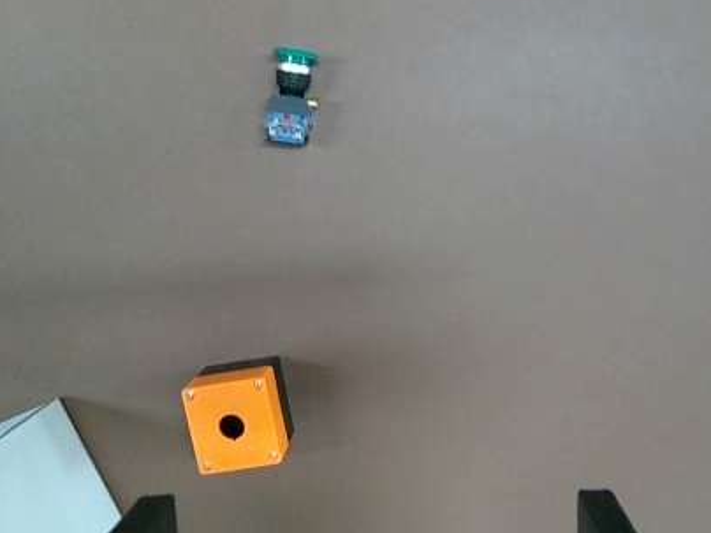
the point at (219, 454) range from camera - 23.4 in
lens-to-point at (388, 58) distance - 23.0 in
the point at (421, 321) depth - 24.5 in
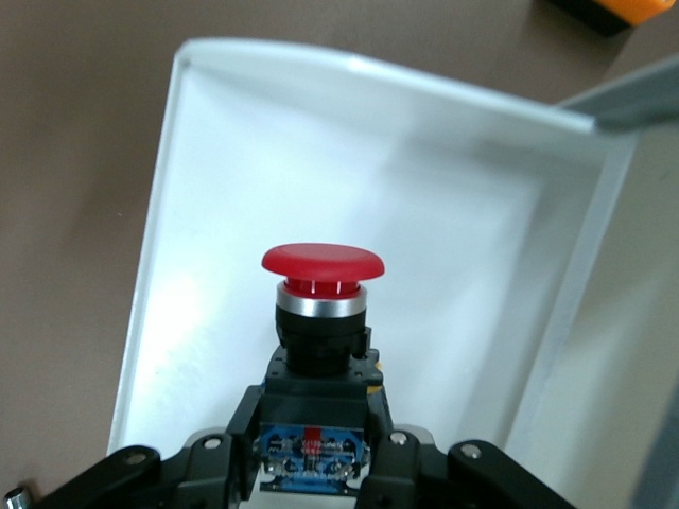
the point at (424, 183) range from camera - 8.6 in
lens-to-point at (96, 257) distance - 14.8 in
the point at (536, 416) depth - 9.4 in
